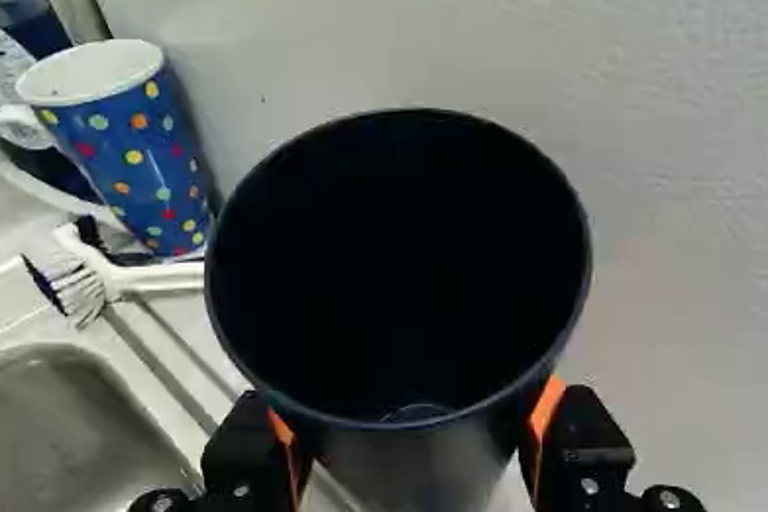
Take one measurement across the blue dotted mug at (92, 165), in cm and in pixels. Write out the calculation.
Real size ~ 12.4 cm
Endpoints: (25, 190), (185, 131)
Size in the image = sqrt((185 - 25)**2 + (190 - 131)**2) = 171 px
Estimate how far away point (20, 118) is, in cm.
29.9
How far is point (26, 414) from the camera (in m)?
0.35
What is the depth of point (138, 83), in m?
0.29
